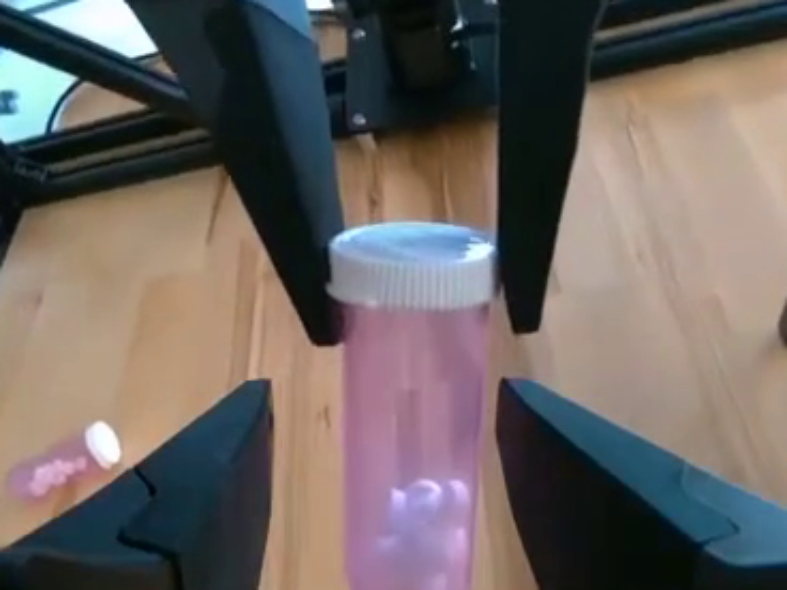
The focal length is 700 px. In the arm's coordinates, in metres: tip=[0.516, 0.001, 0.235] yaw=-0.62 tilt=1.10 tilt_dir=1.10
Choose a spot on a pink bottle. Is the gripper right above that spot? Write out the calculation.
Pink bottle: at (413, 268)
Spot straight below the gripper: (397, 403)
Offset right in the image ≈ 0.008 m
Offset up in the image ≈ 0.007 m
Image right, in the arm's axes = (cos(yaw), sin(yaw)) = (cos(-0.62), sin(-0.62)) = (0.814, -0.581)
Image up, in the arm's axes = (-sin(yaw), cos(yaw)) = (0.581, 0.814)
Move = offset right × image right + offset up × image up = 0.008 × (0.814, -0.581) + 0.007 × (0.581, 0.814) = (0.011, 0.001) m
Target = tip + move = (0.516, 0.001) + (0.011, 0.001) = (0.527, 0.002) m
Length of the move = √(0.011² + 0.001²) = 0.011 m
Lined up (within 0.02 m)? 0.011 < 0.02, so yes
